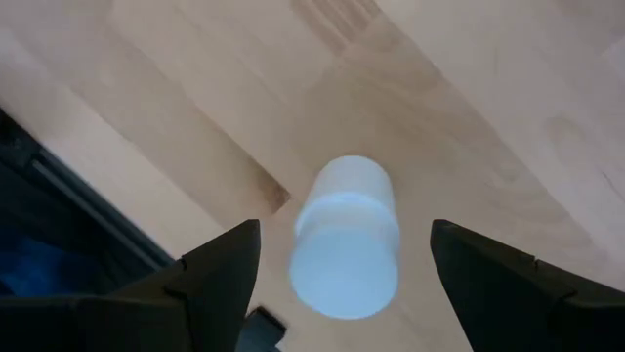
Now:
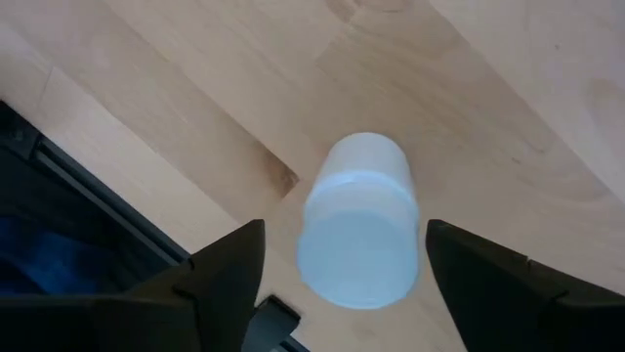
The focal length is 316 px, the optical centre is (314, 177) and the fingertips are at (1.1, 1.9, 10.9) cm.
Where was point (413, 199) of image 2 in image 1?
[395, 219]
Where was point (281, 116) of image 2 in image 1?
[275, 137]
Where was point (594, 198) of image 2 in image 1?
[556, 221]
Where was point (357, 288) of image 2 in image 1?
[343, 298]
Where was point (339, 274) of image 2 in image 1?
[327, 284]
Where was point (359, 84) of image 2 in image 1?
[349, 111]
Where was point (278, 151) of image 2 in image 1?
[272, 169]
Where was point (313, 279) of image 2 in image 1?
[303, 288]
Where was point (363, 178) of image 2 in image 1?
[351, 199]
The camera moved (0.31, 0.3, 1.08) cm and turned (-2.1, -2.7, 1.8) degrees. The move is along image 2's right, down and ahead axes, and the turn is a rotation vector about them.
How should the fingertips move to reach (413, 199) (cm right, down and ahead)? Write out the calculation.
In image 1: (395, 219)
Lens distortion: small
Without the rotation = (395, 219) rotated by (2.1, 2.7, -1.8) degrees = (412, 205)
Shift in y = 205 - 199 = 6 px, too small to triangulate
Estimated depth ≈ 10.4 cm
Right of the camera = (x - centre x) · depth / focal length = (413 - 314) · 10.4 / 316 = 3.3 cm
Down from the camera = (y - centre y) · depth / focal length = (199 - 177) · 10.4 / 316 = 0.7 cm
From the fingertips = (right, down, depth) - fingertips = (3.3, 0.7, 10.4) - (1.1, 1.9, 10.9) = (2.2, -1.2, -0.5) cm
Between the fingers? maybe
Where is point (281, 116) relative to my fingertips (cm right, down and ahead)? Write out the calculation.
In image 1: (275, 137)
Lens distortion: small
Without the rotation = (275, 137) rotated by (2.1, 2.7, -1.8) degrees = (288, 126)
Shift in y = 126 - 116 = 10 px
Pixels from centre = 126 - 177 = -51 px
Depth = (focal length · move down - pixels from centre · move ahead) / shift = (316 · 0.3 - (-51) · 1.08) / 10 = (94.8 - (-55.08)) / 10 = 149.88 / 10 = 15.0 cm
Right of the camera = (x - centre x) · depth / focal length = (281 - 314) · 15.0 / 316 = -1.6 cm
Down from the camera = (y - centre y) · depth / focal length = (116 - 177) · 15.0 / 316 = -2.9 cm
From the fingertips = (right, down, depth) - fingertips = (-1.6, -2.9, 15.0) - (1.1, 1.9, 10.9) = (-2.7, -4.8, 4.1) cm
Between the fingers? no
